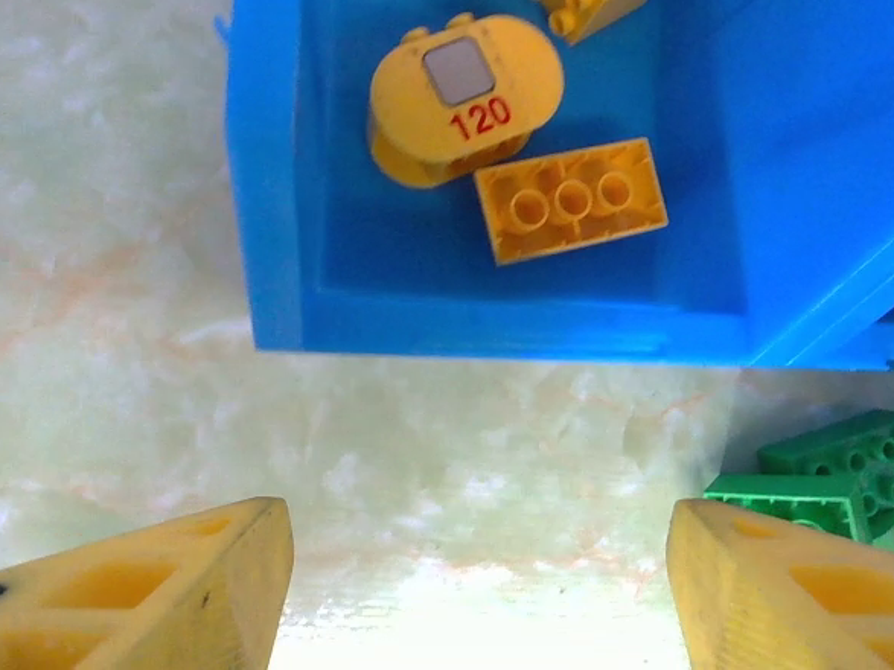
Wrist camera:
If the camera were level and pointing due south, would the green brick at (879, 448) be toward the west or east?
A) east
B) west
=> B
Looking at this photo, which side of the green brick at (879, 448) holds the yellow brick at (555, 204), left or right?
A) right
B) left
=> B
